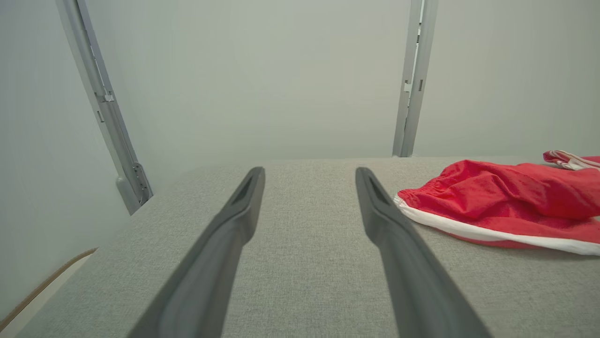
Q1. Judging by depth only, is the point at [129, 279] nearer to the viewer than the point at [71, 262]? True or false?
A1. True

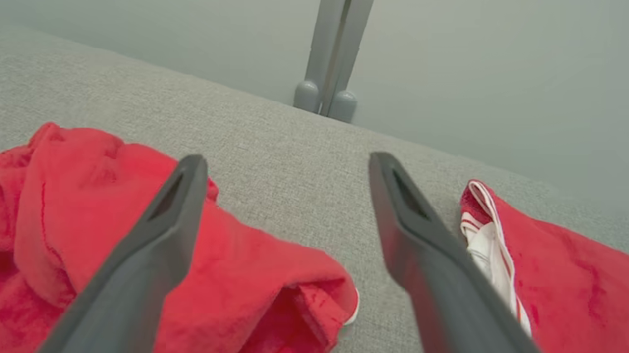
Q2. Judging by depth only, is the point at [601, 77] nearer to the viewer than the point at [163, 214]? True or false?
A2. False

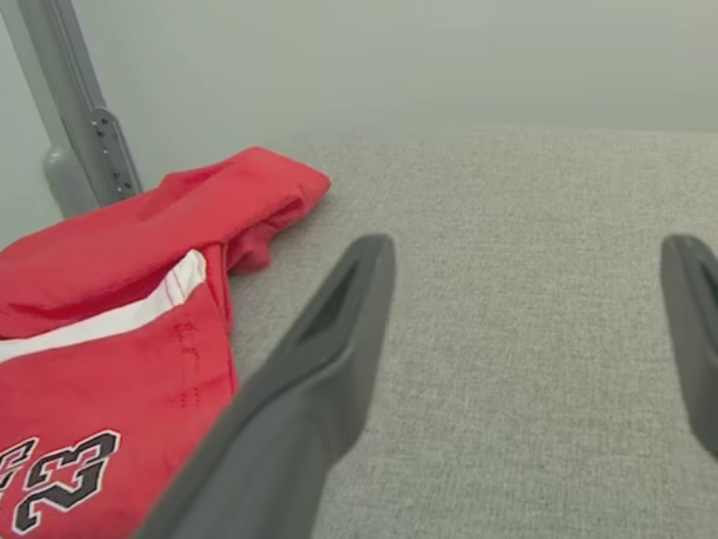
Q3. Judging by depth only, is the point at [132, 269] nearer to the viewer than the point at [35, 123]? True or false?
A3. True

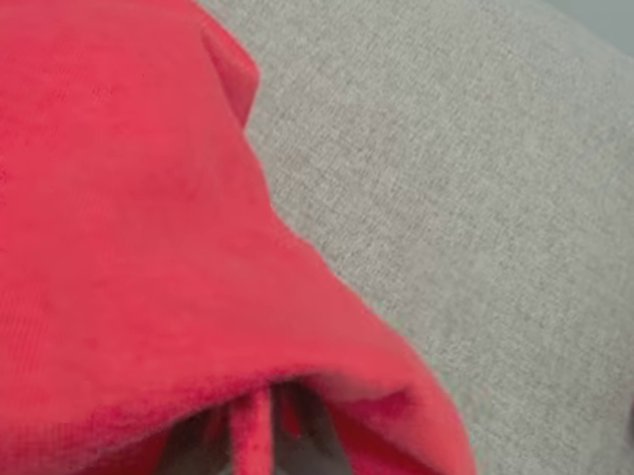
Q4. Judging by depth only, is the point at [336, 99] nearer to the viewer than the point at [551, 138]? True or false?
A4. True

